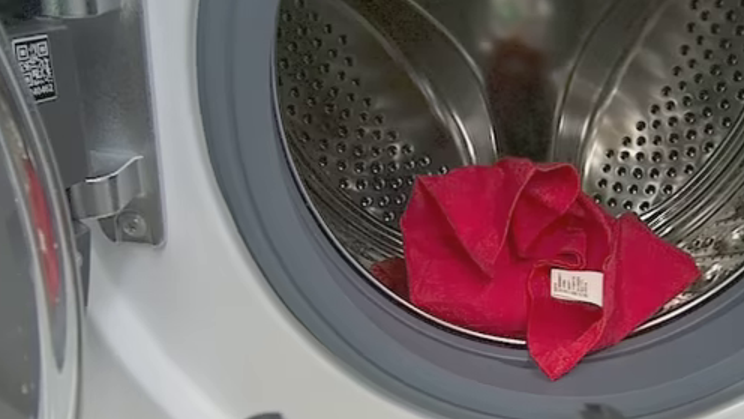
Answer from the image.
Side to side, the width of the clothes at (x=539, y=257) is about 9.7 centimetres.
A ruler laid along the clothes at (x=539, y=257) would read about 15.5 centimetres.
